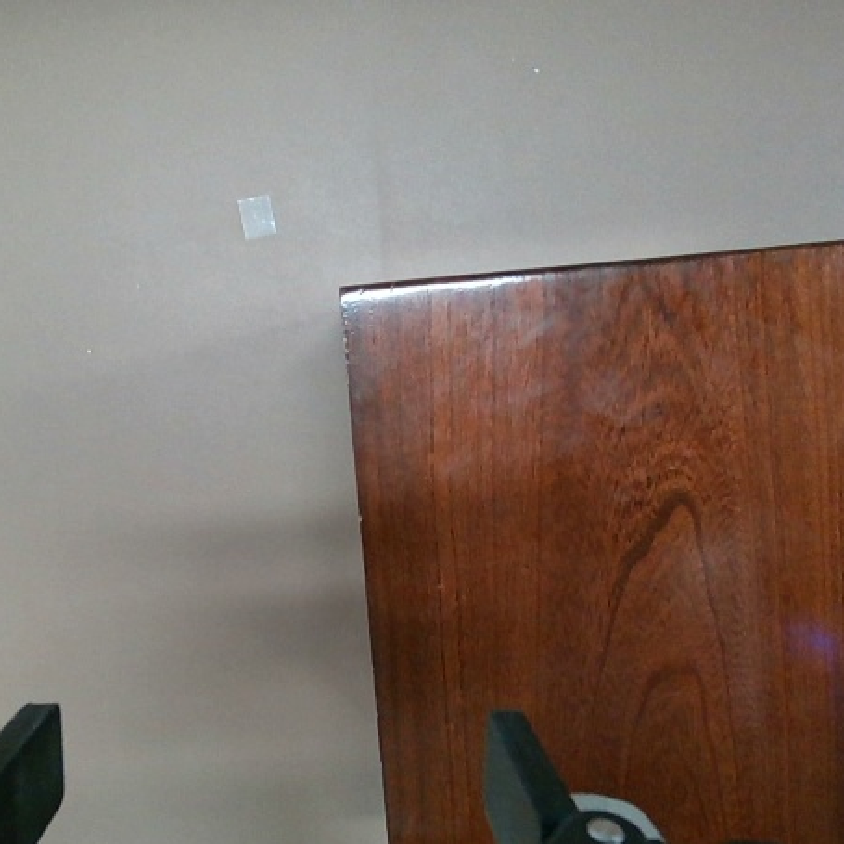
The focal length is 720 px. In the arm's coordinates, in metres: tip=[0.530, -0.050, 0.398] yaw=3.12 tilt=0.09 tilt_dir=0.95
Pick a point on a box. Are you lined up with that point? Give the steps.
Box: at (633, 557)
Going straight down, the gripper lands at: (335, 446)
Error right in the picture ≈ 0.154 m
Error up in the picture ≈ -0.024 m
Picture right, in the arm's axes = (cos(yaw), sin(yaw)) = (cos(3.12), sin(3.12)) = (-1.000, 0.022)
Picture up, in the arm's axes = (-sin(yaw), cos(yaw)) = (-0.022, -1.000)
Move = error right · picture right + error up · picture up = 0.154 · (-1.000, 0.022) + (-0.024) · (-0.022, -1.000) = (-0.153, 0.027) m
New position = tip + move = (0.530, -0.050) + (-0.153, 0.027) = (0.377, -0.023) m
Distance to move = √((-0.153)² + 0.027²) = 0.155 m
Lined up (within 0.02 m)? 0.155 ≥ 0.02, so no
